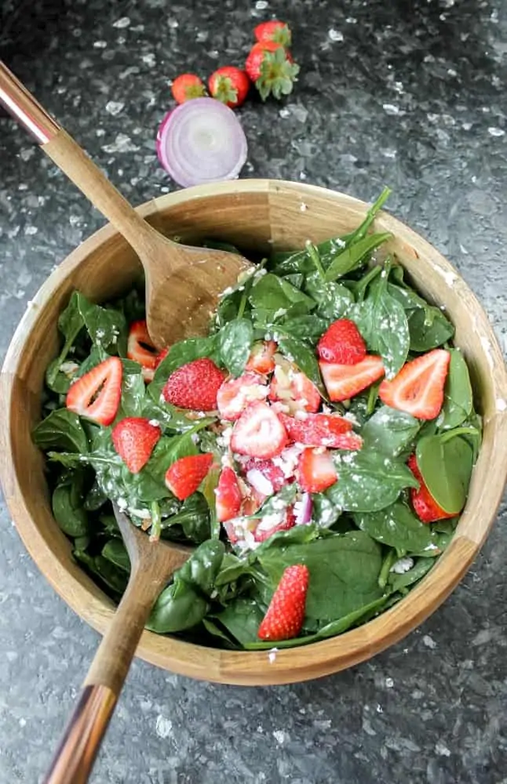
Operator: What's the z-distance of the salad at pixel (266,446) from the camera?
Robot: 84.1 centimeters
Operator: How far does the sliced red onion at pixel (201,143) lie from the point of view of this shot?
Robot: 100.3 centimeters
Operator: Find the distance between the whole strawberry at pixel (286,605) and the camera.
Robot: 81.0 centimeters
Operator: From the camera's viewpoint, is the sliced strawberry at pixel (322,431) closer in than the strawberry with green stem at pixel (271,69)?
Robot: Yes
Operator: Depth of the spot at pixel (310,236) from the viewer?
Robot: 89.7 centimeters
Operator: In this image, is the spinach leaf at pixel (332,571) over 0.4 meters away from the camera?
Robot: Yes
